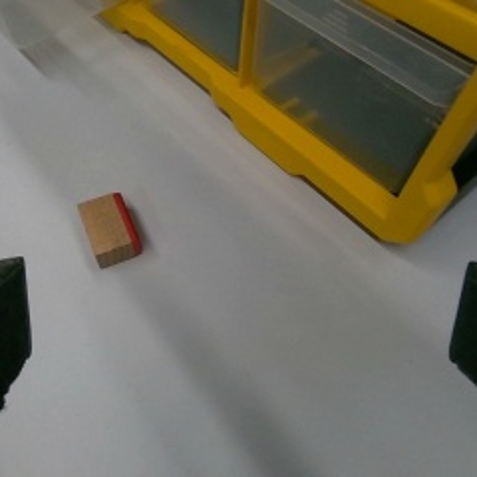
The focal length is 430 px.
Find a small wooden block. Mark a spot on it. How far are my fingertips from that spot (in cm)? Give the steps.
Where the fingertips would meet: pixel (230, 263), depth ≈ 11.2 cm
Small wooden block: pixel (104, 213), depth ≈ 22.9 cm
Forward = object depth − fingertip depth = 22.9 − 11.2 = 11.7 cm
Right of the fingertips ≈ -5.7 cm
Down from the fingertips ≈ -2.0 cm
Distance = √(forward² + right² + down²) = √(11.7² + (-5.7)² + (-2.0)²) = 13.2 cm
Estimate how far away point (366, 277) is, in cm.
22.2
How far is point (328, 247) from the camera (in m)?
0.23
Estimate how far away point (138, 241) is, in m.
0.23
